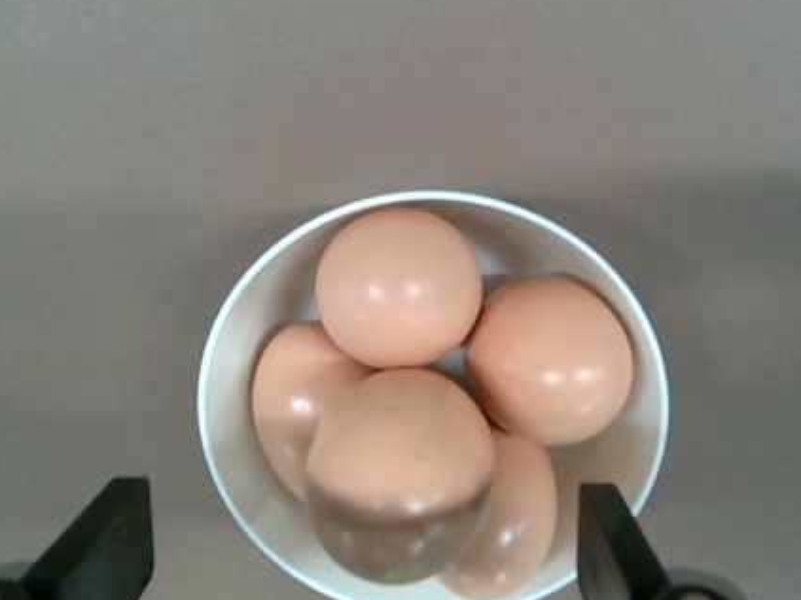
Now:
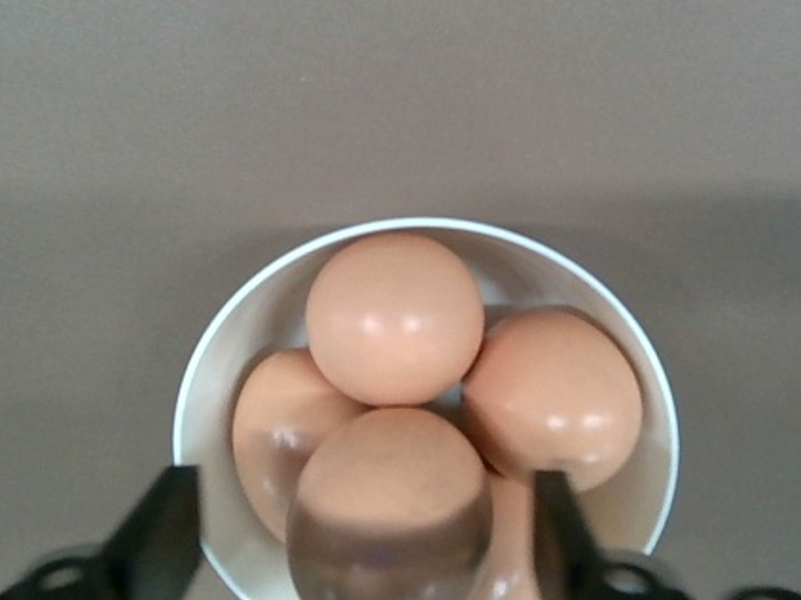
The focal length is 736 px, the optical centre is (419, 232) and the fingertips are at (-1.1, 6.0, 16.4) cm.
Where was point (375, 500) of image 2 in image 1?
[384, 451]
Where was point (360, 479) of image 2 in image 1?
[370, 433]
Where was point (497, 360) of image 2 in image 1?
[496, 323]
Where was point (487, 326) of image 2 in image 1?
[486, 292]
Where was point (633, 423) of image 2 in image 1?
[625, 377]
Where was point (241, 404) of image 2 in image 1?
[259, 374]
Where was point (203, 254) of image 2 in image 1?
[217, 237]
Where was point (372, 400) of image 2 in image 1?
[378, 363]
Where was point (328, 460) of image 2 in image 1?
[339, 417]
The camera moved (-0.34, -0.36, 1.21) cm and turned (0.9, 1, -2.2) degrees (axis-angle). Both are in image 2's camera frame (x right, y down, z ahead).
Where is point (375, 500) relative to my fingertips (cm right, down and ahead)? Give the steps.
Same point in image 1: (384, 451)
Lens distortion: small
Without the rotation = (384, 451) rotated by (-0.9, -1, 2.2) degrees = (362, 462)
Parallax in y = 462 - 500 = -38 px
Pixels from centre = 462 - 232 = 230 px
Depth = (focal length × move down - pixels from centre × move ahead) / parallax = (736 × (-0.36) - 230 × 1.21) / (-38) = (-264.96 - 278.3) / (-38) = -543.26 / (-38) = 14.3 cm
Right of the camera = (x - centre x) × depth / focal length = (375 - 419) × 14.3 / 736 = -0.9 cm
Down from the camera = (y - centre y) × depth / focal length = (500 - 232) × 14.3 / 736 = 5.2 cm
Offset = (right, down, depth) - fingertips = (-0.9, 5.2, 14.3) - (-1.1, 6.0, 16.4) = (0.2, -0.8, -2.1) cm
Is that point where the fingertips would close? yes
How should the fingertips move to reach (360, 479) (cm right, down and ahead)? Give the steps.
Same point in image 1: (370, 433)
Lens distortion: small
Without the rotation = (370, 433) rotated by (-0.9, -1, 2.2) degrees = (349, 443)
Parallax in y = 443 - 479 = -36 px
Pixels from centre = 443 - 232 = 211 px
Depth = (focal length × move down - pixels from centre × move ahead) / parallax = (736 × (-0.36) - 211 × 1.21) / (-36) = (-264.96 - 255.31) / (-36) = -520.27 / (-36) = 14.5 cm
Right of the camera = (x - centre x) × depth / focal length = (360 - 419) × 14.5 / 736 = -1.2 cm
Down from the camera = (y - centre y) × depth / focal length = (479 - 232) × 14.5 / 736 = 4.9 cm
Offset = (right, down, depth) - fingertips = (-1.2, 4.9, 14.5) - (-1.1, 6.0, 16.4) = (-0.1, -1.1, -1.9) cm
Is that point where the fingertips would close? maybe
